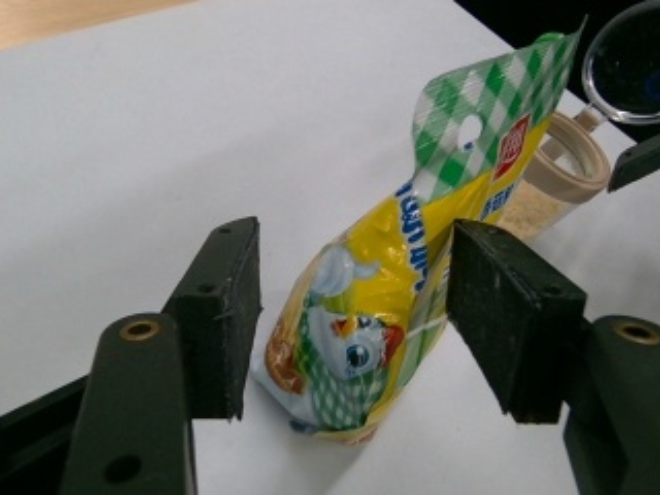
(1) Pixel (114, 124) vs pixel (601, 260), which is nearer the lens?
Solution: pixel (114, 124)
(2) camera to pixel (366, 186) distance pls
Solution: approx. 35.4cm
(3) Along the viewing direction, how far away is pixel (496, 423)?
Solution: approx. 28.5cm
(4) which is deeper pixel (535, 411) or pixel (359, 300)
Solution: pixel (359, 300)
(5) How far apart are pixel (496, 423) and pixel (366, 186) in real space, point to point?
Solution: approx. 18.9cm
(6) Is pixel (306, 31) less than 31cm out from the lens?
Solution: no
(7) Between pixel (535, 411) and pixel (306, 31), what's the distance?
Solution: approx. 43.5cm
